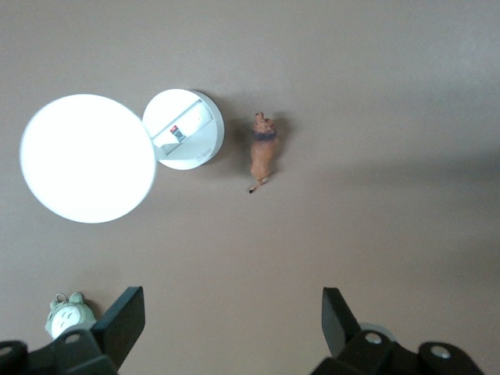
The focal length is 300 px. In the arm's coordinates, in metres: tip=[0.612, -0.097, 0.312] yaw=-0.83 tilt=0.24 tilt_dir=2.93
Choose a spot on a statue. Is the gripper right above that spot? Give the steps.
Statue: at (262, 151)
Spot straight below the gripper: (286, 183)
Gap right in the picture: about -0.027 m
Gap up in the picture: about 0.057 m
Picture right, in the arm's axes = (cos(yaw), sin(yaw)) = (cos(-0.83), sin(-0.83)) = (0.675, -0.738)
Picture up, in the arm's axes = (-sin(yaw), cos(yaw)) = (0.738, 0.675)
Move = gap right * picture right + gap up * picture up = -0.027 * (0.675, -0.738) + 0.057 * (0.738, 0.675) = (0.024, 0.058) m
Target = tip + move = (0.612, -0.097) + (0.024, 0.058) = (0.636, -0.039) m
Length of the move = sqrt(0.024^2 + 0.058^2) = 0.063 m
Lined up (within 0.02 m)? 0.063 >= 0.02, so no
